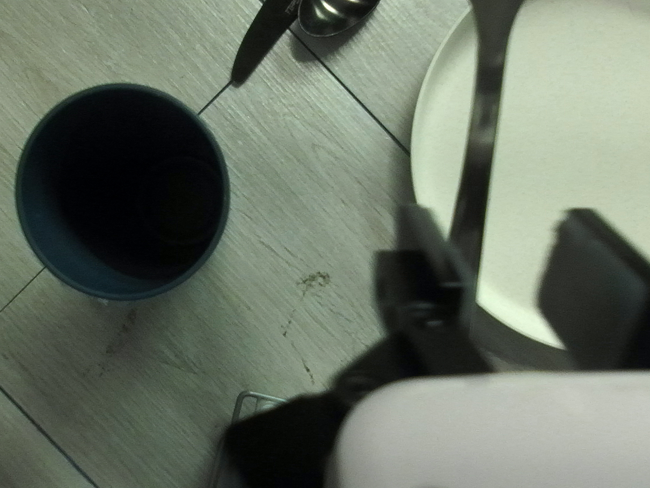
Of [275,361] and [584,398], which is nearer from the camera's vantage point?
[584,398]

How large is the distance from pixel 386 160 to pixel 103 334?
22.3cm

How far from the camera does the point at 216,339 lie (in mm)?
385

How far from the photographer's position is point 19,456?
38.0 cm

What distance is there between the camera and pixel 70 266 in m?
0.243

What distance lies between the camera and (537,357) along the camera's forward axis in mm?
400

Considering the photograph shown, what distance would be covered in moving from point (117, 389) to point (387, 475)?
0.353 m

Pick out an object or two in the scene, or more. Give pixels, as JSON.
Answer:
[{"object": "fork", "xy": [492, 101]}]

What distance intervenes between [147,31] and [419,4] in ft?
0.584

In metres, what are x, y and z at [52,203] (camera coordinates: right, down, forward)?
(-0.126, -0.019, 0.257)

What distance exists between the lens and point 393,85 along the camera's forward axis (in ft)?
1.266

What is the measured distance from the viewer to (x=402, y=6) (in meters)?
0.384

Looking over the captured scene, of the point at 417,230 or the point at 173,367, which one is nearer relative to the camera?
the point at 417,230

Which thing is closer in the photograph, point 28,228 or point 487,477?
point 487,477

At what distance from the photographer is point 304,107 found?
1.254 feet

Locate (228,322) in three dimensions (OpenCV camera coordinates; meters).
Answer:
(-0.065, 0.053, 0.385)

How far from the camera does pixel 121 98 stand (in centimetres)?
24.1

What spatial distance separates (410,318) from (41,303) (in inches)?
13.18
